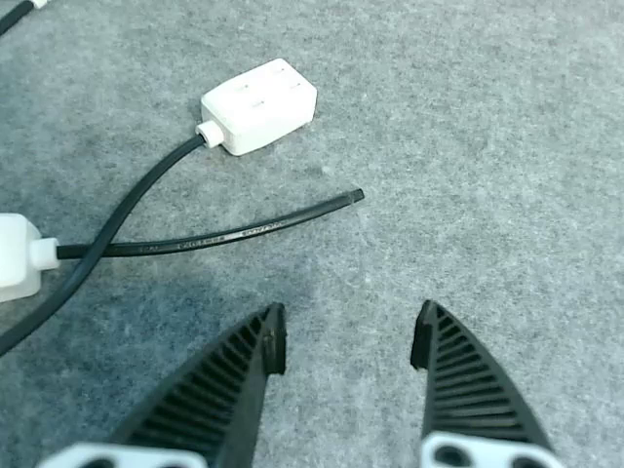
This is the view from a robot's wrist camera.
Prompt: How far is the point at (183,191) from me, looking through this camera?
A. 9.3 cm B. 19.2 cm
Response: B

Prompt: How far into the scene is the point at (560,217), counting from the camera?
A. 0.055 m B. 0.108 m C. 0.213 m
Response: C

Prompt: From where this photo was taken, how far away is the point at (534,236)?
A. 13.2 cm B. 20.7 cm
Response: B

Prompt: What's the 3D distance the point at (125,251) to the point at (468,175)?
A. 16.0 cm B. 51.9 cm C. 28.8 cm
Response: A

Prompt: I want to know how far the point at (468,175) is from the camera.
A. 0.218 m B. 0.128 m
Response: A

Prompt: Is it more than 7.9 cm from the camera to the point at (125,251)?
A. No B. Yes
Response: B

